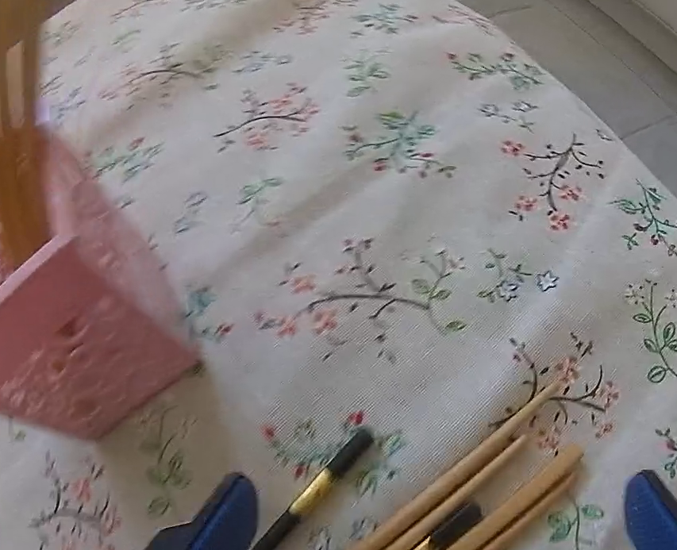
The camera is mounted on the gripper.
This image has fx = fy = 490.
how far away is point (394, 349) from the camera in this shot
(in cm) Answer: 19 centimeters.
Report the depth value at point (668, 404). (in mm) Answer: 162 millimeters.
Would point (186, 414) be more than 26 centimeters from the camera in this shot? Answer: Nope.
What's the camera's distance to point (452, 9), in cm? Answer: 29 centimeters.
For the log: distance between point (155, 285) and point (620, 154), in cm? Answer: 23 centimeters.
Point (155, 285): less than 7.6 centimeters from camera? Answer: Nope.
